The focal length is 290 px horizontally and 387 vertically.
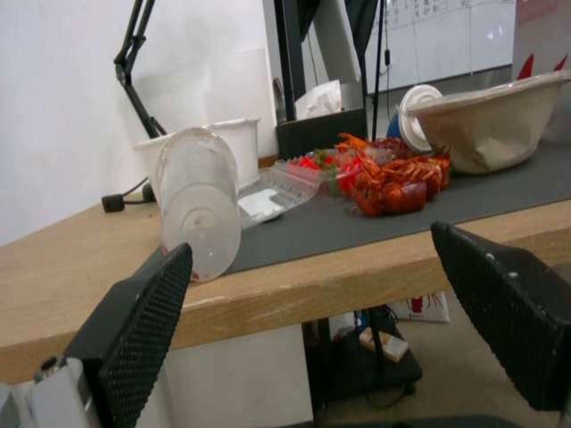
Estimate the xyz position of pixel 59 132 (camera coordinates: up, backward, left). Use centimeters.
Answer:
(18.0, -78.3, 63.1)

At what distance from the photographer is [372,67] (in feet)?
8.176

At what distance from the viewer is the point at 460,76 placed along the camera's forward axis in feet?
8.372

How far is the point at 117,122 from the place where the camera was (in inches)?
31.05

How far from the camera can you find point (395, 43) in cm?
247.6

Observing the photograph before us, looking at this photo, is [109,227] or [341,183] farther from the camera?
[109,227]

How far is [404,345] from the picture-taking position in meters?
1.158

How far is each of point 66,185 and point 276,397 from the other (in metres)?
0.803

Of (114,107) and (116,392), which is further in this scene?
(114,107)

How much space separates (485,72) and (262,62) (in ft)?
8.885

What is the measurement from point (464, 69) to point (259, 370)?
266.3 cm

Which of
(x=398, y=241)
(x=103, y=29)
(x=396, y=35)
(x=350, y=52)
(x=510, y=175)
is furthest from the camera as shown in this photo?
(x=396, y=35)

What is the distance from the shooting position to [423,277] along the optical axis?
0.617 ft

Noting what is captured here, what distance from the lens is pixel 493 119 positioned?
28.6cm

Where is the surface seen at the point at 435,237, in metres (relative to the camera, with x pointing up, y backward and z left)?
(-0.006, -0.118, -0.060)

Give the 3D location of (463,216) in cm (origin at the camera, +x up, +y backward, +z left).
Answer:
(0.2, -22.9, -13.8)

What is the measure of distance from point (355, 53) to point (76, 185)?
110.4cm

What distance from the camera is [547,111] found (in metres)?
0.296

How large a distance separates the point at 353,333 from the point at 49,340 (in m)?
1.236

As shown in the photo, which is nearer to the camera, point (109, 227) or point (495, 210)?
point (495, 210)

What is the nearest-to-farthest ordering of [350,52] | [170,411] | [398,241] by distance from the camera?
[398,241]
[170,411]
[350,52]

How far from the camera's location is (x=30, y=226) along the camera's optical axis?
82.4 centimetres

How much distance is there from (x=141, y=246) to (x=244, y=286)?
0.191 meters
